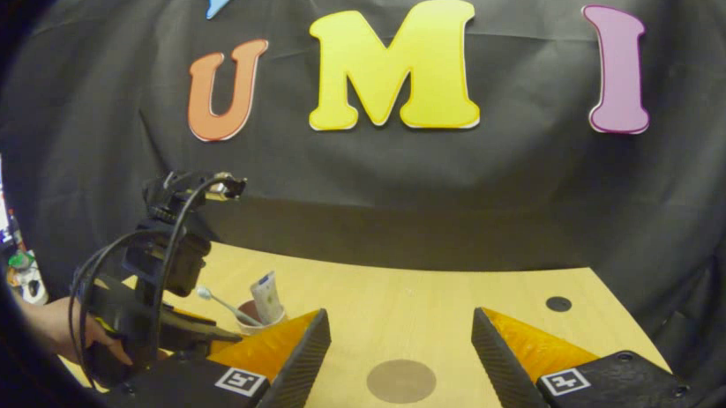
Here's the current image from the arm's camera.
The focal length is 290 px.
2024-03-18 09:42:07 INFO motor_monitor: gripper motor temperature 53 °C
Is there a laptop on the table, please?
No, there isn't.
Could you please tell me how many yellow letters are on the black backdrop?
There is one yellow letter on the backdrop.
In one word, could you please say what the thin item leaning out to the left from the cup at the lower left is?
Toothbrush
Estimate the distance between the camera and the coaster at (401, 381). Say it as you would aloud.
three hundred five millimetres
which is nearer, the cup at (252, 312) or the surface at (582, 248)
the cup at (252, 312)
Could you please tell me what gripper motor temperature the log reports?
The log reports a gripper motor temperature of 53 °C.
